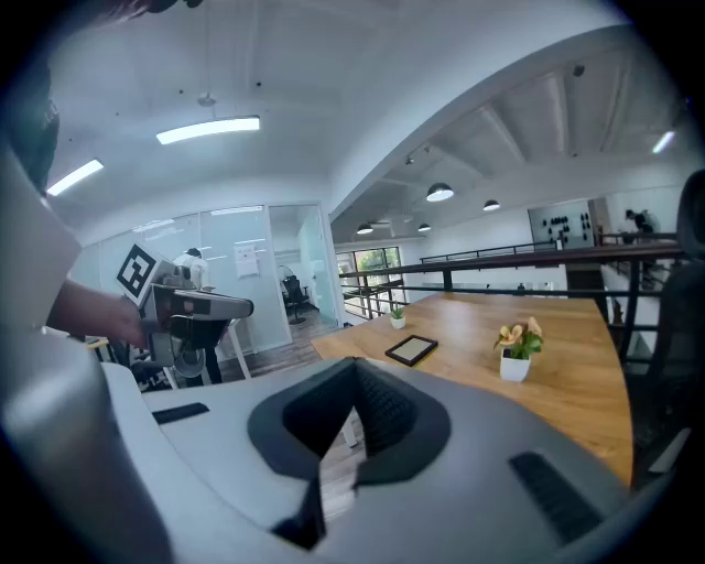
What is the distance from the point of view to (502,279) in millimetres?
4206

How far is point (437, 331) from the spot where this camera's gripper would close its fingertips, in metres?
0.633

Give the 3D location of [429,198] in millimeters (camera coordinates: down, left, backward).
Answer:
(-1494, -1409, -2817)

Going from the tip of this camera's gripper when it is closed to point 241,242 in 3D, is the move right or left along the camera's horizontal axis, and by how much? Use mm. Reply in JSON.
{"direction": "left", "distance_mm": 1740}

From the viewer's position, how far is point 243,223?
227.5 cm

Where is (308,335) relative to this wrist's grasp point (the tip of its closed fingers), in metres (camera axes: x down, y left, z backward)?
(1.004, 0.825, -2.789)

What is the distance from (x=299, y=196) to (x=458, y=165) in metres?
4.063

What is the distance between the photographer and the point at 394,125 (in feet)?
4.157

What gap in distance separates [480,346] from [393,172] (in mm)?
4412

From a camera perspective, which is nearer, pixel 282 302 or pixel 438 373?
pixel 438 373

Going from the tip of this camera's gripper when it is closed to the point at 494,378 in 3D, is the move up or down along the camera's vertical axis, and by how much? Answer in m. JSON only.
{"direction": "down", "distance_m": 0.190}

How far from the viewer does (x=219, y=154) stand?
1.845 m

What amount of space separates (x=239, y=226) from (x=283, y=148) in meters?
1.576

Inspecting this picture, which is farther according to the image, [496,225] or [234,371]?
[496,225]

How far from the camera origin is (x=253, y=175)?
2.241 metres

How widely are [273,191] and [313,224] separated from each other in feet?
3.176

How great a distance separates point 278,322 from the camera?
2533mm

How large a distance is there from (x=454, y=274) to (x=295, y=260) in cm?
560.5

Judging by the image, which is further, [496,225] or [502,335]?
[496,225]

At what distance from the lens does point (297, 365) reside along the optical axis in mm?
1907

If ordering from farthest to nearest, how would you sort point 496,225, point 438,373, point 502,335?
point 496,225, point 438,373, point 502,335

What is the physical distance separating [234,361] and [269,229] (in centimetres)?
217.9

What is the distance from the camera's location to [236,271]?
222.2cm

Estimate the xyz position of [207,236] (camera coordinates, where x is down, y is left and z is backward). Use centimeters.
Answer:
(-63.0, 222.3, -199.7)

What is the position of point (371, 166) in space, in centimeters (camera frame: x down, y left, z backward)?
(-128.8, -20.1, -171.5)

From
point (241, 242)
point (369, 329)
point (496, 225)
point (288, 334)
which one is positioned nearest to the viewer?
point (369, 329)

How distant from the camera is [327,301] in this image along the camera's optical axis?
10.853 ft
